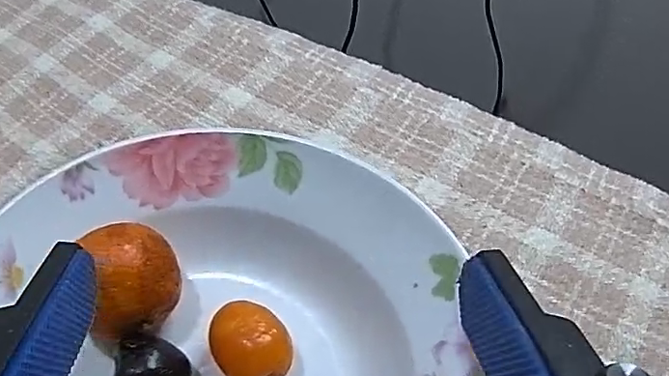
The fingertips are 0.072 m off the tabletop.
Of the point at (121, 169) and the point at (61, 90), the point at (61, 90) is lower.
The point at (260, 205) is 0.021 m above the tabletop.
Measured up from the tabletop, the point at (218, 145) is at 0.031 m.
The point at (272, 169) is 0.027 m above the tabletop.
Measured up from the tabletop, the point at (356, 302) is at 0.015 m.
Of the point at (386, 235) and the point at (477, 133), the point at (477, 133) is lower.
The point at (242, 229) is 0.016 m above the tabletop.
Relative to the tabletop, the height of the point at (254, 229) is 0.016 m.
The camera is 0.190 m above the tabletop.
